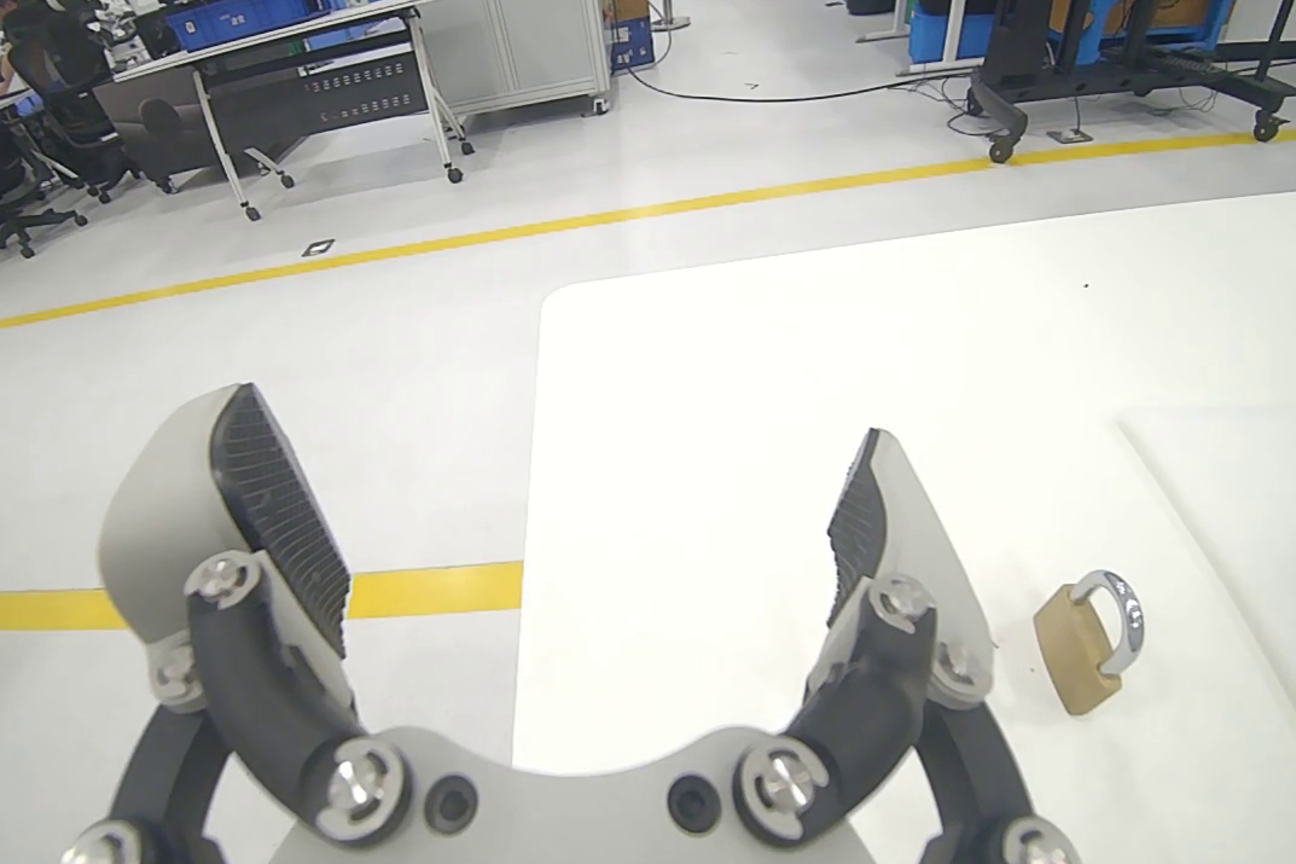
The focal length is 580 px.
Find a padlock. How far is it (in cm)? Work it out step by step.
Location: (1086, 644)
Endpoints: (1068, 585), (1118, 690)
Apparent size = sqrt((1118 - 1068)^2 + (690 - 585)^2) = 116 px
Actual size: about 4.3 cm
Depth = focal length * actual size / apparent size = 580 * 4.3 / 116 = 21.5 cm
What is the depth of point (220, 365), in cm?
179.5
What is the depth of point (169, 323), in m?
2.034
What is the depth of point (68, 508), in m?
1.460
